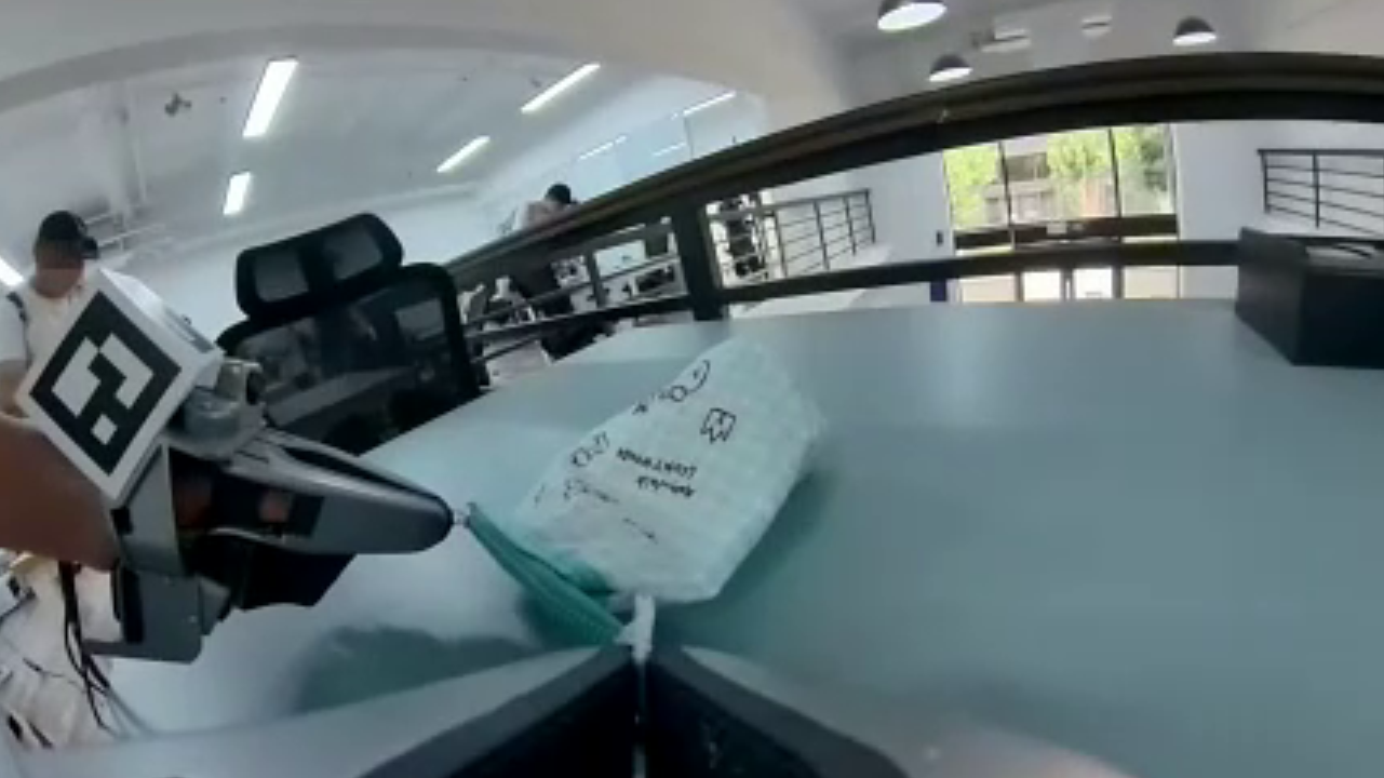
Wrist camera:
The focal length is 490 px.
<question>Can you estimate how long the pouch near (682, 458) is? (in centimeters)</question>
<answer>I make the pouch near (682, 458) about 15.5 centimeters.</answer>
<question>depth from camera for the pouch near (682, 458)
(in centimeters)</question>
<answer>Close to 22.2 centimeters.</answer>
